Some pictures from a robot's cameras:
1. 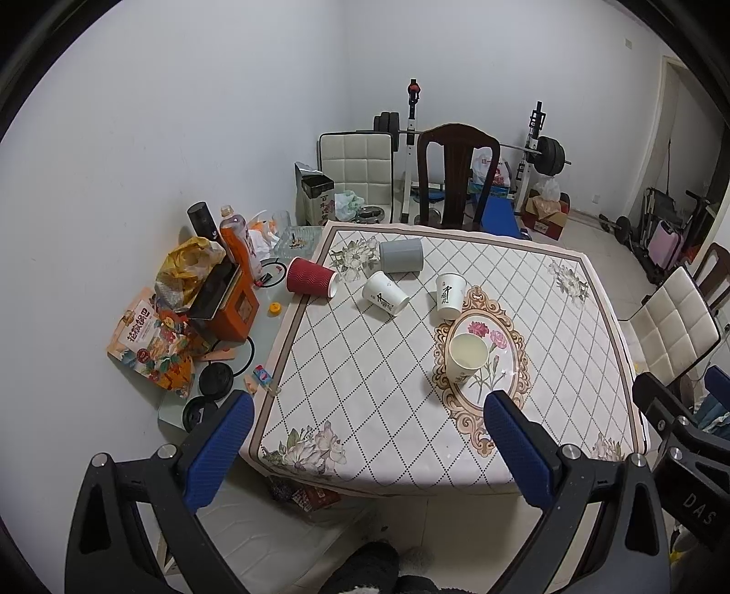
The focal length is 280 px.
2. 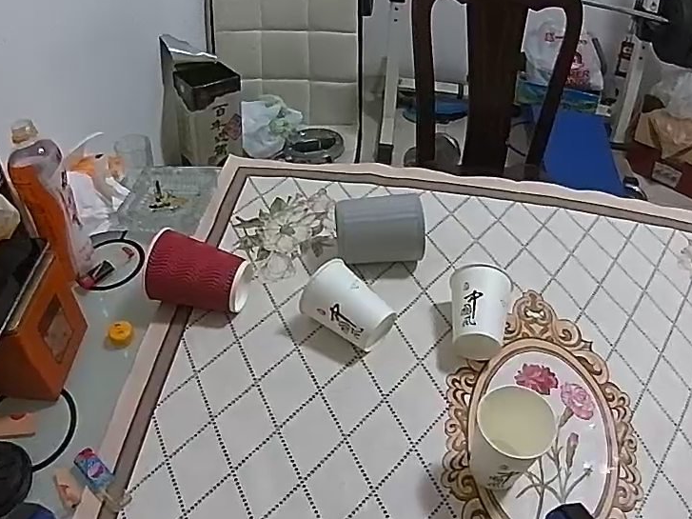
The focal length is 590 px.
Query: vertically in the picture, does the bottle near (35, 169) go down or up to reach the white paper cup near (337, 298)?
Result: down
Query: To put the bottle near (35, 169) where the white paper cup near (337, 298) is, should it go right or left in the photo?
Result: right
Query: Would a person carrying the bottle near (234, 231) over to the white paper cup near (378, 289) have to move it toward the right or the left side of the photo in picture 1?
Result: right
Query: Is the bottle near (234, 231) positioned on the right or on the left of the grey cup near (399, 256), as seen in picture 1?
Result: left
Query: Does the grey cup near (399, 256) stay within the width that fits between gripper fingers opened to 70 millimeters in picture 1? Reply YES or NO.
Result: NO
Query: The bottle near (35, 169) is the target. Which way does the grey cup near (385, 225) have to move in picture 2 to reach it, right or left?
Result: left
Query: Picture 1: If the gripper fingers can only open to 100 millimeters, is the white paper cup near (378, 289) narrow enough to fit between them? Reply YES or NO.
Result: YES
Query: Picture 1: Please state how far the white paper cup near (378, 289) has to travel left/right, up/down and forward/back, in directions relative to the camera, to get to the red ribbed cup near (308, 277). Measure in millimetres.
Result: 159 left; 30 up; 25 forward
